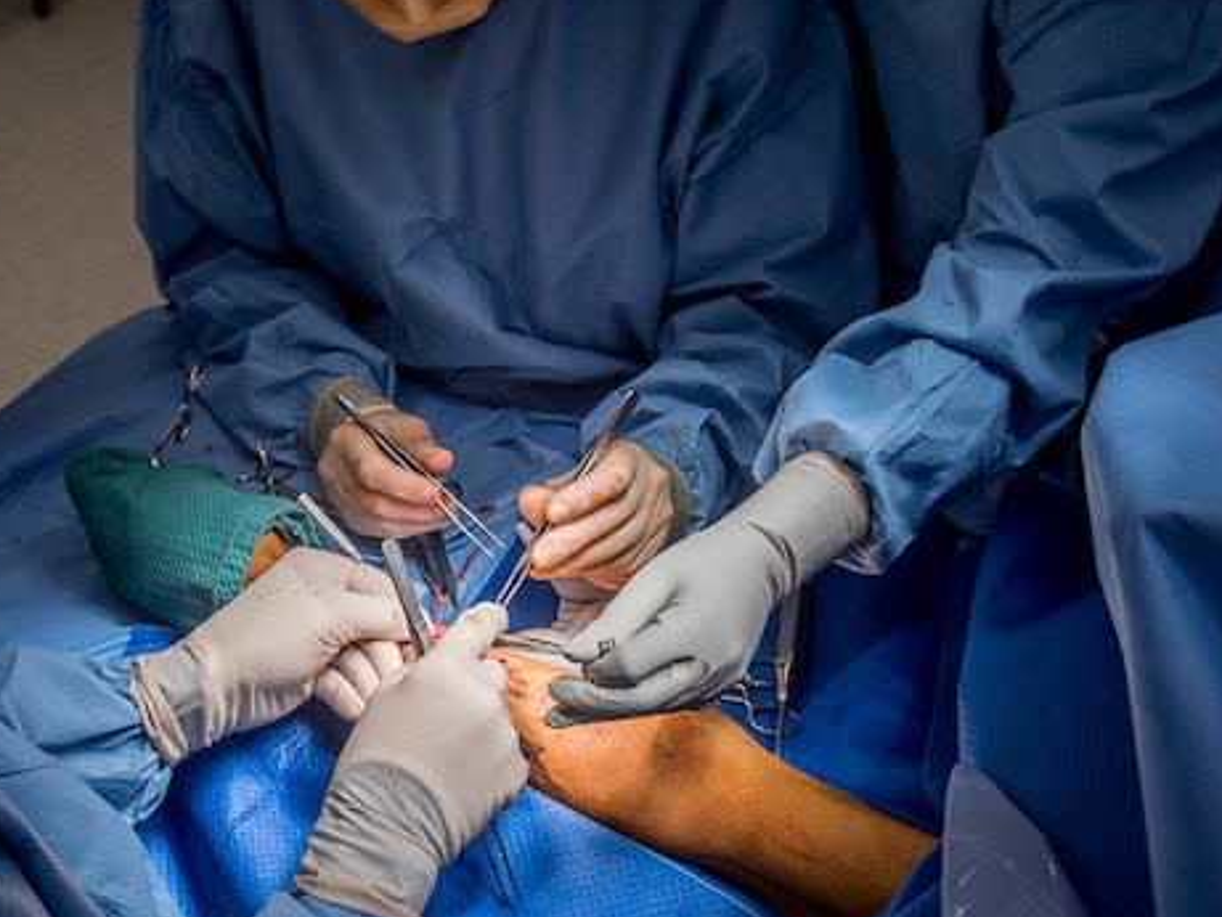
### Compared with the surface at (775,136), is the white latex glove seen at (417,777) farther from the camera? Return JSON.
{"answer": false}

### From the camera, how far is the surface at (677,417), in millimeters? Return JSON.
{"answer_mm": 1111}

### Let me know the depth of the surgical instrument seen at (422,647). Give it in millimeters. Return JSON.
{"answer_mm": 1030}

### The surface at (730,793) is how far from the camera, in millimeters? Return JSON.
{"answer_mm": 974}

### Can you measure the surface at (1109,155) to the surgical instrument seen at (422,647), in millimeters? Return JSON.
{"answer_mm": 441}

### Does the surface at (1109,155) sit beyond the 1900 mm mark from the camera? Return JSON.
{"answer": false}

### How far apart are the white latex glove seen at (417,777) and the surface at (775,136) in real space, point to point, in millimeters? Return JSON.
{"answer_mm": 453}

